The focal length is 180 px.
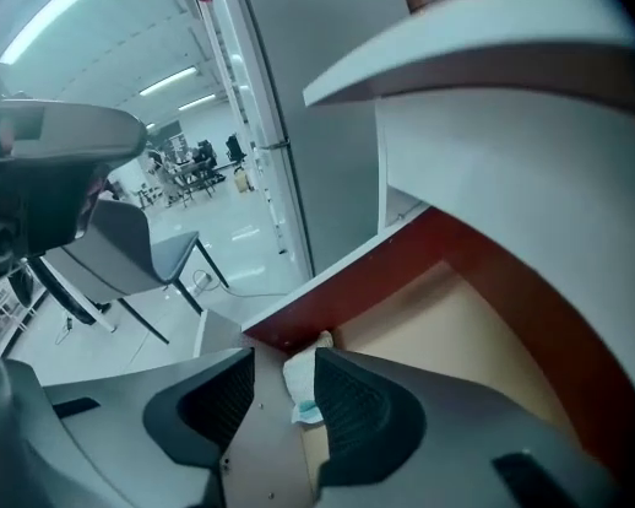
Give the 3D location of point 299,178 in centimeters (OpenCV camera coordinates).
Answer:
(-4.5, -20.9, 48.9)

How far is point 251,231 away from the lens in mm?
1519

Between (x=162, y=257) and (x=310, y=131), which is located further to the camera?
(x=162, y=257)

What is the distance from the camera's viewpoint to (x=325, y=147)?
1.536ft

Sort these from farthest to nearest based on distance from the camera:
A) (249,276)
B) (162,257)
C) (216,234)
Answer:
(216,234) > (249,276) > (162,257)

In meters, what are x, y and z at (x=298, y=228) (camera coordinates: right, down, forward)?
(-0.058, -0.078, 0.566)

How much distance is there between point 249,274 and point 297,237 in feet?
2.125

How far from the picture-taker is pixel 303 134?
1.408 ft

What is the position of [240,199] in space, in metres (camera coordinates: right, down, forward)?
(-1.009, -0.741, 2.274)

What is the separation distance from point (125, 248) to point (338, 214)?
2.075ft

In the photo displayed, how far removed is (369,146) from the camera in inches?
20.00

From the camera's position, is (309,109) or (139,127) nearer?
(139,127)

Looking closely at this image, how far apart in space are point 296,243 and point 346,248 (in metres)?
0.202

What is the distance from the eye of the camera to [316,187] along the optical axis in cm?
52.1

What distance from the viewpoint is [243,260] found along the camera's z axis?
1.207m

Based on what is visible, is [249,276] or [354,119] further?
[249,276]

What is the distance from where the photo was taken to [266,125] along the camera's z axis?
378 millimetres

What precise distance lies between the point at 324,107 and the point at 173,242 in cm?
74.0

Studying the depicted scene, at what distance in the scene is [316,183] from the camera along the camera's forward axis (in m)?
0.515

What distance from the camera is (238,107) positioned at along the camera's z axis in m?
0.678

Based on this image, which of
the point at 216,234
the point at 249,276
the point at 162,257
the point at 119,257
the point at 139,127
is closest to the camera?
the point at 139,127

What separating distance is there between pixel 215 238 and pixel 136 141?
1709mm

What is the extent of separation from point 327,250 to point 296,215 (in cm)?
19.3
